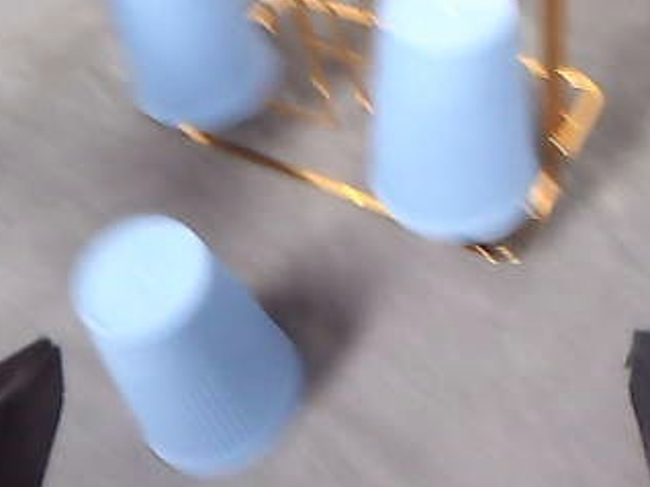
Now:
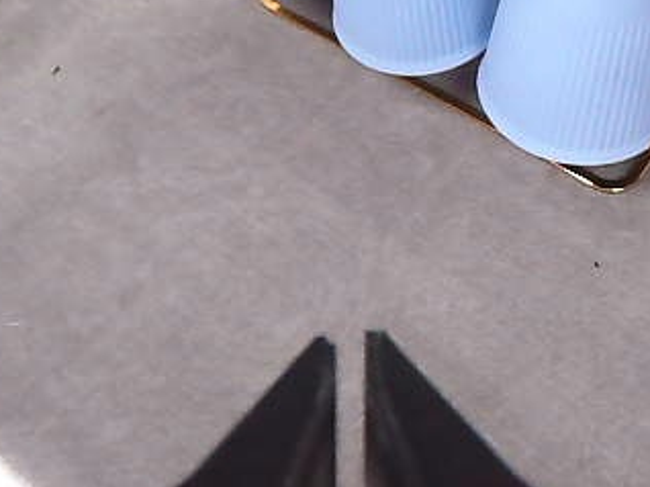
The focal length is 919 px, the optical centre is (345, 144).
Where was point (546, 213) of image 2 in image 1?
[448, 285]
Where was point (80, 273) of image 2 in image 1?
hidden
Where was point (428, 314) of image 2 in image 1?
[354, 389]
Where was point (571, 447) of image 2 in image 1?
out of view
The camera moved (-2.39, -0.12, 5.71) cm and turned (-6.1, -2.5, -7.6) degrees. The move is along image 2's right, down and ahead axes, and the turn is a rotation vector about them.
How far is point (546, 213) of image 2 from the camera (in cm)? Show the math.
Same point in image 1: (448, 285)
Lens distortion: small
Corrected for the turn = (448, 285) rotated by (6.1, 2.5, 7.6) degrees = (474, 202)
Shift in x = 474 − 546 = -72 px
Pixels from centre = 474 − 345 = 129 px
Depth = (focal length × move right − pixels from centre × move ahead) ÷ shift = (919 × (-2.39) − 129 × 5.71) ÷ (-72) = (-2196.41 − 736.59) ÷ (-72) = -2933 ÷ (-72) = 40.7 cm
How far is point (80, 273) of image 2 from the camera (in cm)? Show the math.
Same point in image 1: hidden, so can't triangulate
Estimated depth ≈ 43.2 cm
